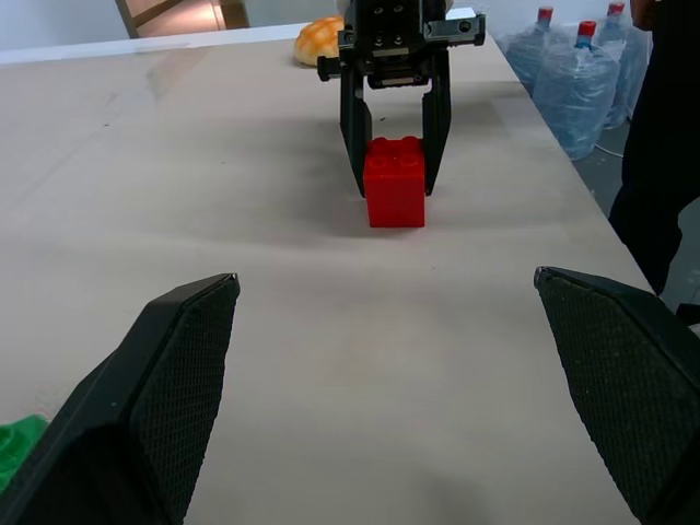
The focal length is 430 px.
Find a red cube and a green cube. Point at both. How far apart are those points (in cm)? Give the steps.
Red cube: at (395, 186), depth ≈ 22.0 cm
Green cube: at (15, 447), depth ≈ 12.5 cm
Difference in the image plane ≈ 15.4 cm
Depth difference = 22.0 - 12.5 = 9.5 cm
Total distance = √(difference in the image plane² + depth difference²) = √(15.4² + 9.5²) = 18.1 cm
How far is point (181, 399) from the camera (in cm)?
6.8
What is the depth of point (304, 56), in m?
0.474
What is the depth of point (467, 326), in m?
0.185
